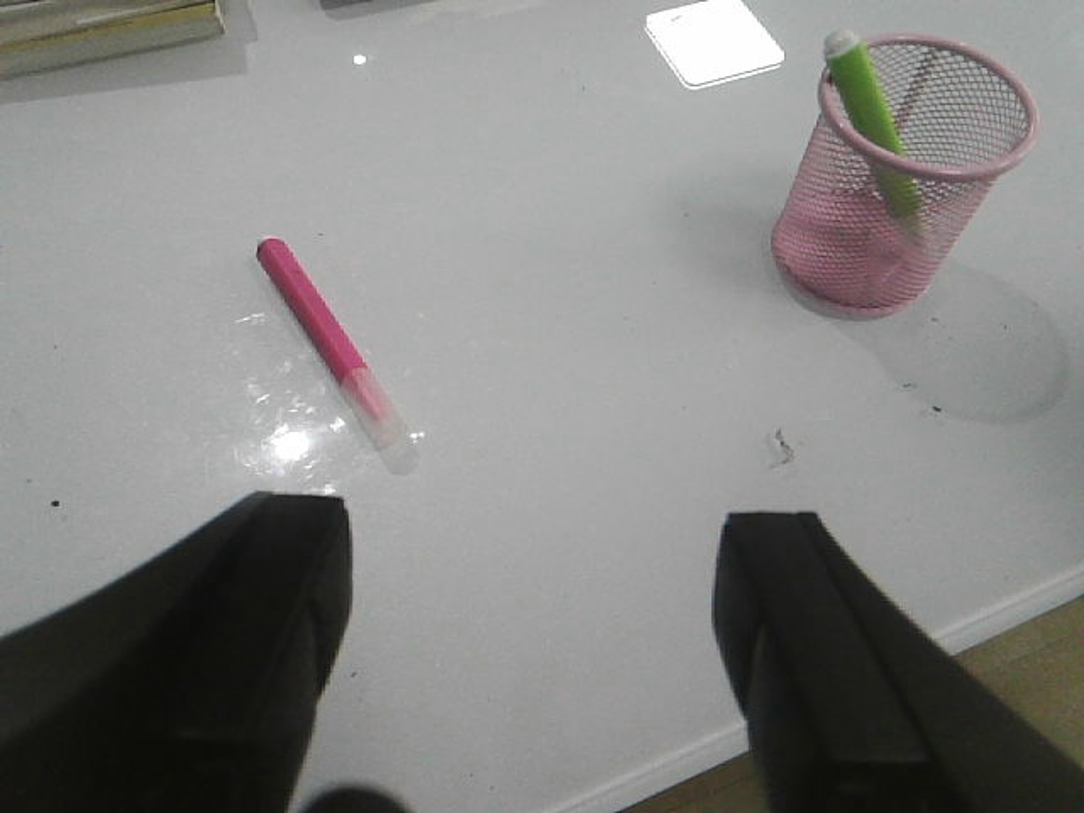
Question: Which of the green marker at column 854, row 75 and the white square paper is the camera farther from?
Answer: Between the green marker at column 854, row 75 and the white square paper, the more distant from the lens is the white square paper.

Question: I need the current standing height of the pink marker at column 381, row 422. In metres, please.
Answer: The pink marker at column 381, row 422 rises 0.016 m from the tabletop.

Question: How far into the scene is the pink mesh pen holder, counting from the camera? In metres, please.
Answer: Seen from the camera, the pink mesh pen holder lies at a depth of 0.378 m.

